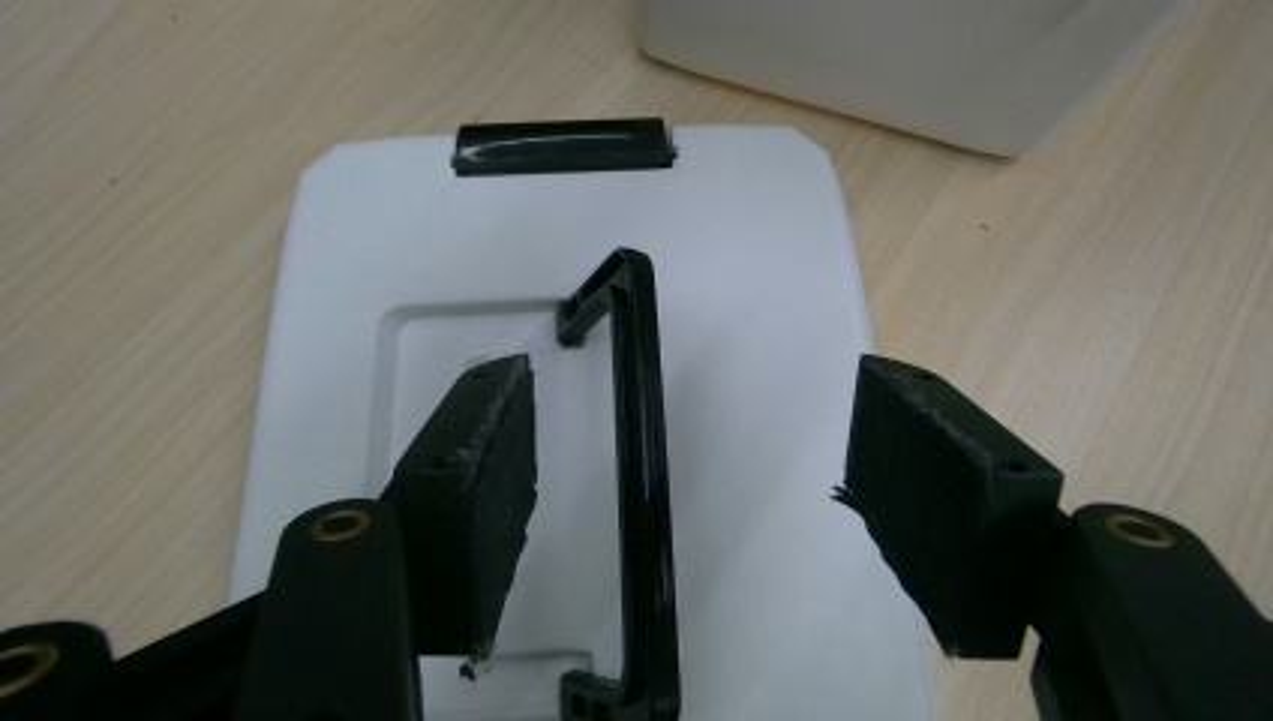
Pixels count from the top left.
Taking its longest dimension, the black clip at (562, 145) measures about 3 inches.
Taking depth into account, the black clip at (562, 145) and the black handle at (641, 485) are 5 inches apart.
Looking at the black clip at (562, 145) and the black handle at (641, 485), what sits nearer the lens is the black handle.
